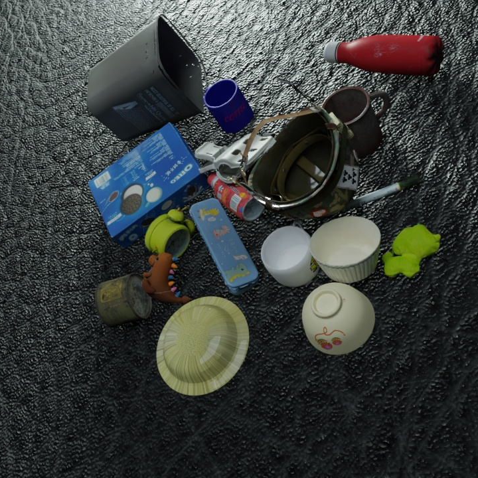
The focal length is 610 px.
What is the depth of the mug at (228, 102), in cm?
132.2
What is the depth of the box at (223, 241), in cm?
113.6
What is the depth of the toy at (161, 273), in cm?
115.7
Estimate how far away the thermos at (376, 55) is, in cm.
120.1
